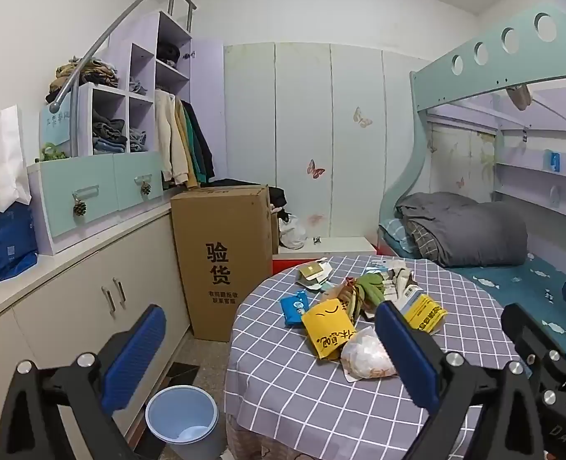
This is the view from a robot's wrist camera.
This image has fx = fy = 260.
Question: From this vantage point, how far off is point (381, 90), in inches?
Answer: 61.2 in

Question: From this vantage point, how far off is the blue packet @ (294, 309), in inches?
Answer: 17.6 in

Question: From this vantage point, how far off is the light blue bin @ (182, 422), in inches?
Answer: 28.1 in

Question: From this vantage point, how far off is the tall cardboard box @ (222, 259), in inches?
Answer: 46.4 in

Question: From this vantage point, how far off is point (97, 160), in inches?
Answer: 28.5 in

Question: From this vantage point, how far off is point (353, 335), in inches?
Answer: 12.6 in

